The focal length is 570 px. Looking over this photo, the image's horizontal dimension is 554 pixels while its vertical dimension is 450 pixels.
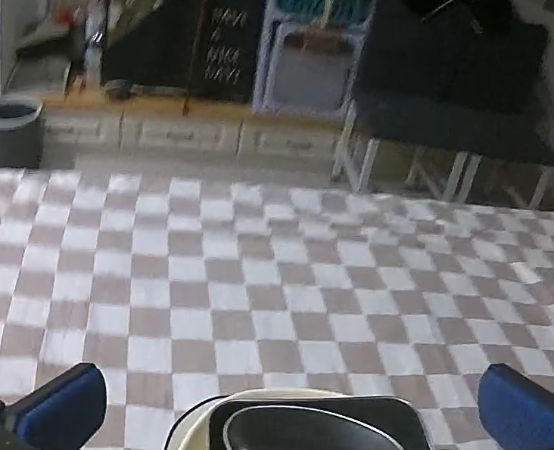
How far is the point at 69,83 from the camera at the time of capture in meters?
2.208

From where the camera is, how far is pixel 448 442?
0.440 metres

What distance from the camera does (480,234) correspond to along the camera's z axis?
0.732m

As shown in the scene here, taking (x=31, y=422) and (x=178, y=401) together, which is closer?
(x=31, y=422)

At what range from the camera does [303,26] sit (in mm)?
2060

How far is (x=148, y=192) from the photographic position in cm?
68.8

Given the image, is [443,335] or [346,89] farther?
[346,89]

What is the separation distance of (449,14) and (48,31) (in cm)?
165.6

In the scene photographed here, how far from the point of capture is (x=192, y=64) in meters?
2.168

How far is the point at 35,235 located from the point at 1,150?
5.191ft

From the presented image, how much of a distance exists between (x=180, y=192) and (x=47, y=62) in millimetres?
1861

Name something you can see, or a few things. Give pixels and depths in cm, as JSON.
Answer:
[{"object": "black square plate", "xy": [391, 422], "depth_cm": 33.4}, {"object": "bin", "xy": [11, 132], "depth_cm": 189.8}, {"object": "checkered tablecloth", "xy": [255, 276], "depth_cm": 58.8}]

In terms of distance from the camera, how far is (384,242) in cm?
67.9

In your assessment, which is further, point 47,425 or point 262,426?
point 262,426

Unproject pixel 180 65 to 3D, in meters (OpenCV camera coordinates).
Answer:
(-0.384, -0.633, 2.166)

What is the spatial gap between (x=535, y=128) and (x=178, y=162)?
1564mm

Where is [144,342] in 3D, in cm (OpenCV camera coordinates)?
(-11.8, 10.4, 48.5)

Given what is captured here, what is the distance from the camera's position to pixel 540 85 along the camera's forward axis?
225.0cm
